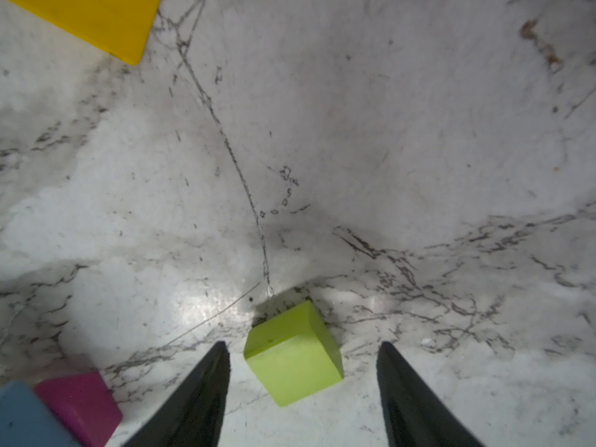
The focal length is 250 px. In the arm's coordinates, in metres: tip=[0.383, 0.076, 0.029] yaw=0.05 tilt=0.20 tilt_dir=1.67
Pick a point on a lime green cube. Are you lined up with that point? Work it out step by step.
Lime green cube: pixel (293, 357)
Where the gripper would land: (301, 353)
Error right in the picture ≈ -0.003 m
Error up in the picture ≈ -0.002 m
Picture right, in the arm's axes = (cos(yaw), sin(yaw)) = (cos(0.05), sin(0.05)) = (0.999, 0.050)
Picture up, in the arm's axes = (-sin(yaw), cos(yaw)) = (-0.050, 0.999)
Move = error right × picture right + error up × picture up = -0.003 × (0.999, 0.050) + (-0.002) × (-0.050, 0.999) = (-0.003, -0.002) m
New position = tip + move = (0.383, 0.076) + (-0.003, -0.002) = (0.380, 0.074) m
Length of the move = √((-0.003)² + (-0.002)²) = 0.004 m
Lined up (within 0.02 m)? 0.004 < 0.02, so yes
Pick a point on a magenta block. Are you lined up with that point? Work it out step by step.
Magenta block: pixel (77, 398)
Where the gripper would land: (301, 353)
Error right in the picture ≈ -0.098 m
Error up in the picture ≈ -0.028 m
Picture right, in the arm's axes = (cos(yaw), sin(yaw)) = (cos(0.05), sin(0.05)) = (0.999, 0.050)
Picture up, in the arm's axes = (-sin(yaw), cos(yaw)) = (-0.050, 0.999)
Move = error right × picture right + error up × picture up = -0.098 × (0.999, 0.050) + (-0.028) × (-0.050, 0.999) = (-0.097, -0.033) m
New position = tip + move = (0.383, 0.076) + (-0.097, -0.033) = (0.286, 0.043) m
Length of the move = √((-0.097)² + (-0.033)²) = 0.102 m
Lined up (within 0.02 m)? 0.102 ≥ 0.02, so no
